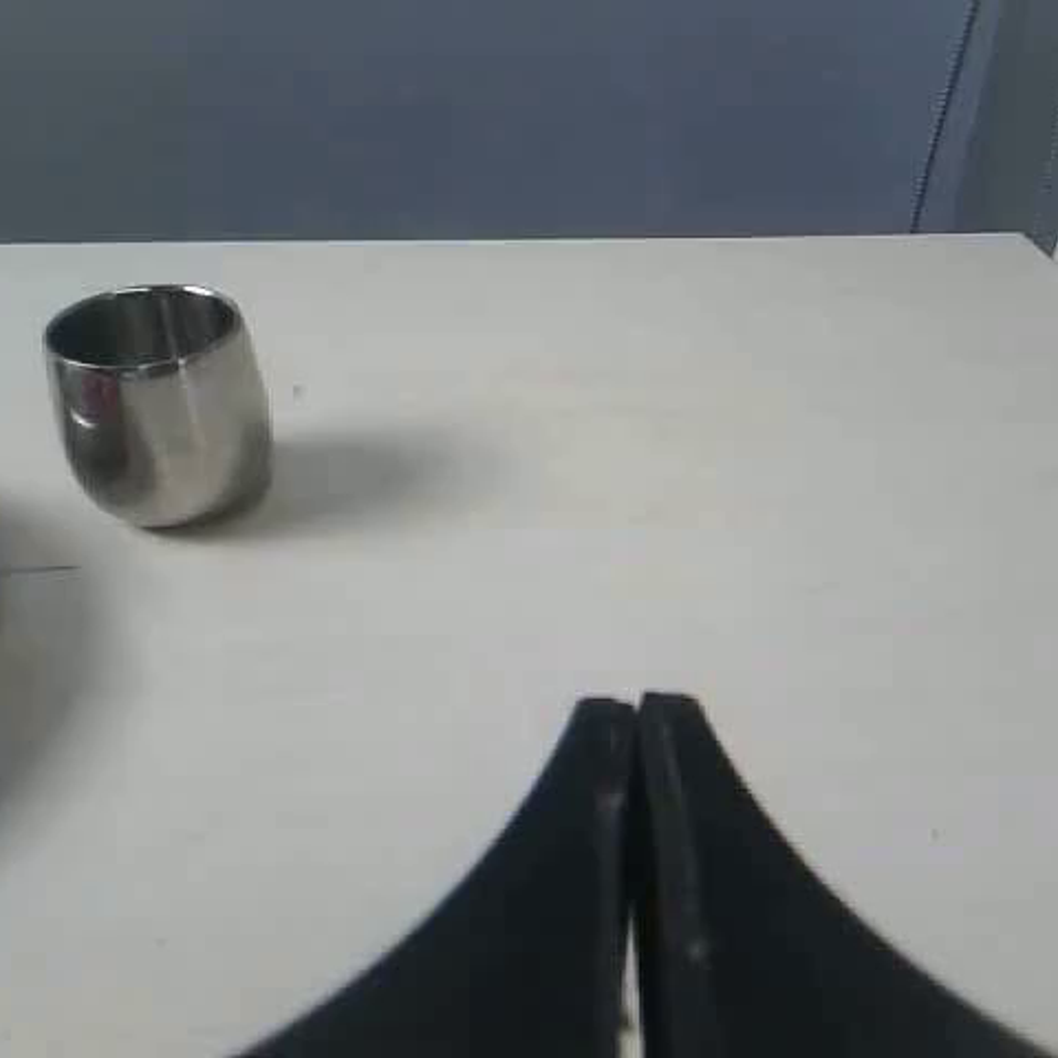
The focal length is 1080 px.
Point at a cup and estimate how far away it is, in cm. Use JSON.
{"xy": [157, 408], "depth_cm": 38.3}
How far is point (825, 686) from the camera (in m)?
0.369
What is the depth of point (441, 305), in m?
0.581
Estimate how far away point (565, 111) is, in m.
0.884
